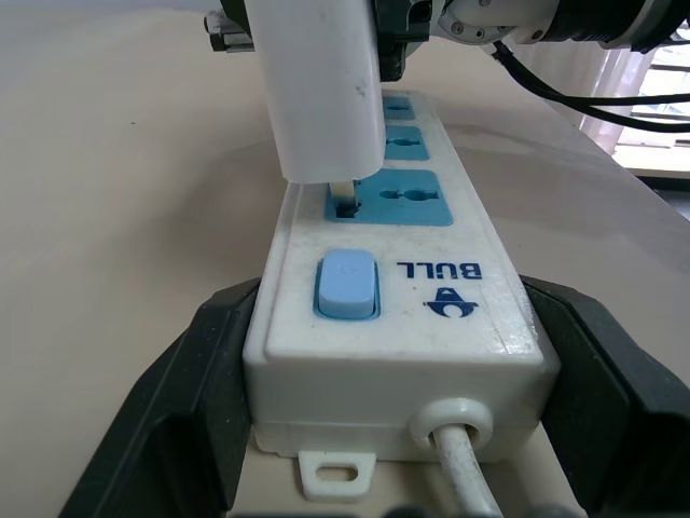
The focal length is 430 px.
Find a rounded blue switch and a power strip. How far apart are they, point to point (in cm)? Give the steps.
Rounded blue switch: at (346, 286), depth ~ 8.2 cm
Power strip: at (394, 331), depth ~ 7.8 cm
Offset across the image ~ 1.2 cm
Depth offset = 8.2 - 7.8 = 0.4 cm
Straight-line distance = sqrt(offset across the image**2 + depth offset**2) = sqrt(1.2**2 + 0.4**2) = 1.3 cm
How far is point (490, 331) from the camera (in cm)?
7.9
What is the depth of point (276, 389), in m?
0.08
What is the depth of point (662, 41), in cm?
22.3
